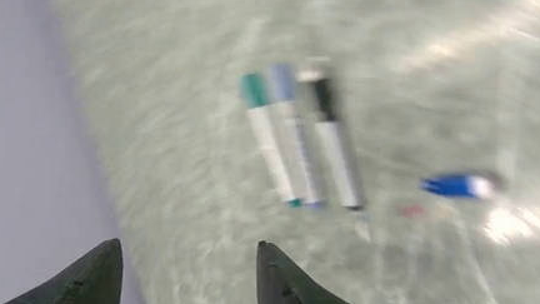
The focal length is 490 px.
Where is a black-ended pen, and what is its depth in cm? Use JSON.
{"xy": [333, 134], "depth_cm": 36.8}
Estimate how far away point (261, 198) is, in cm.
47.2
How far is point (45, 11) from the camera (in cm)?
83.9
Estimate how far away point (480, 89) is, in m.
0.277
